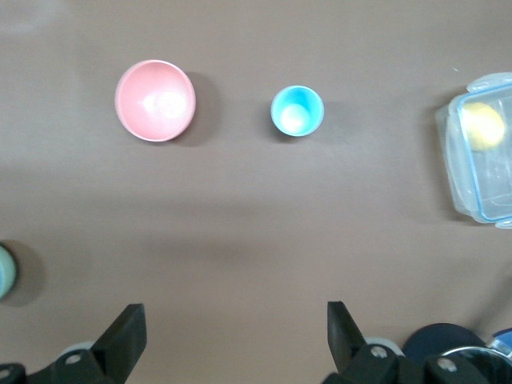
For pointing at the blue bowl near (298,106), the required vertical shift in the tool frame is up.
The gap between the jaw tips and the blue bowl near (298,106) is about 44.3 centimeters.
